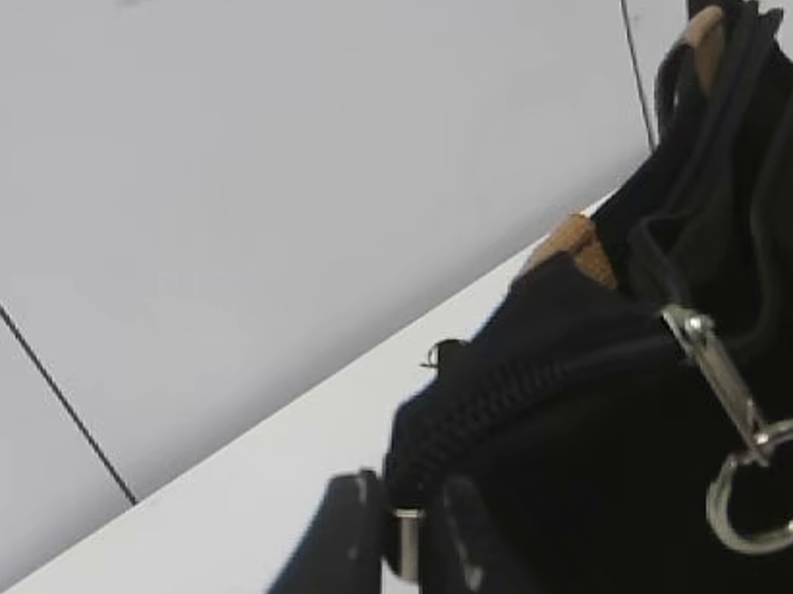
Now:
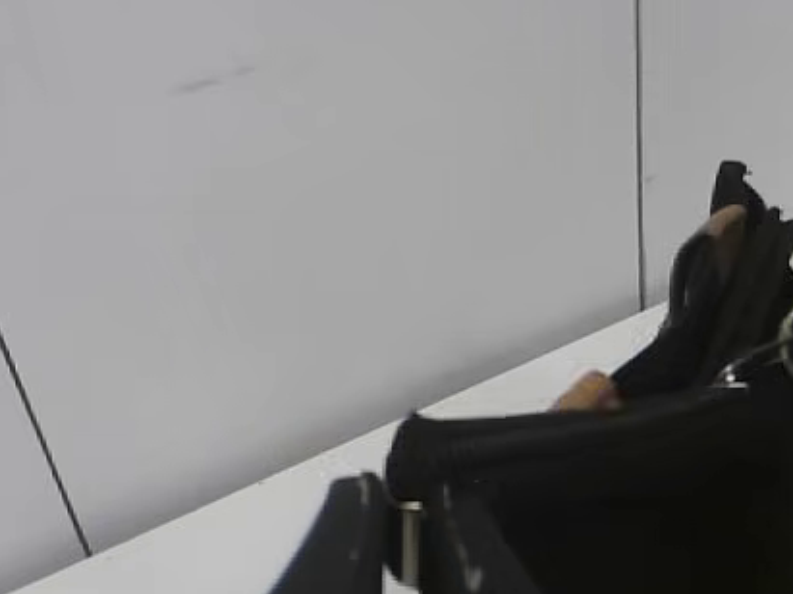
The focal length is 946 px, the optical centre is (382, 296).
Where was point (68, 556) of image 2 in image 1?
[113, 506]
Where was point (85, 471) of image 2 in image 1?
[111, 419]
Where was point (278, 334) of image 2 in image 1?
[278, 246]
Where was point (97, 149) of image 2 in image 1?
[43, 79]
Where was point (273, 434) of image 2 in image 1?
[295, 352]
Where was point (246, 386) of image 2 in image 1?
[256, 306]
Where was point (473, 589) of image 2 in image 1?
on the gripper
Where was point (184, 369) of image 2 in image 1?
[188, 298]
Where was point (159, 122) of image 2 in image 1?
[101, 39]
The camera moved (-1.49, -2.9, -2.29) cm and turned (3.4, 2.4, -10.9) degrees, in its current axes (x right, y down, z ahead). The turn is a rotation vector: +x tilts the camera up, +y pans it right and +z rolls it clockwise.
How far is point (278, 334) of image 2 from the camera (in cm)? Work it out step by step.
In image 1: (278, 246)
Lens distortion: small
Corrected for the turn = (278, 246) rotated by (-3.4, -2.4, 10.9) degrees = (244, 279)
Disparity in y = 279 - 334 = -55 px
Pixels from centre = 279 - 296 = -17 px
Depth = (focal length · move down - pixels from centre · move ahead) / disparity = (946 · (-2.9) - (-17) · (-2.29)) / (-55) = (-2743.4 - 38.93) / (-55) = -2782.33 / (-55) = 50.6 cm
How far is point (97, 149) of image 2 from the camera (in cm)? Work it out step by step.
In image 1: (43, 79)
Lens distortion: small
Corrected for the turn = (43, 79) rotated by (-3.4, -2.4, 10.9) degrees = (45, 71)
Disparity in y = 71 - 149 = -78 px
Pixels from centre = 71 - 296 = -225 px
Depth = (focal length · move down - pixels from centre · move ahead) / disparity = (946 · (-2.9) - (-225) · (-2.29)) / (-78) = (-2743.4 - 515.25) / (-78) = -3258.65 / (-78) = 41.8 cm
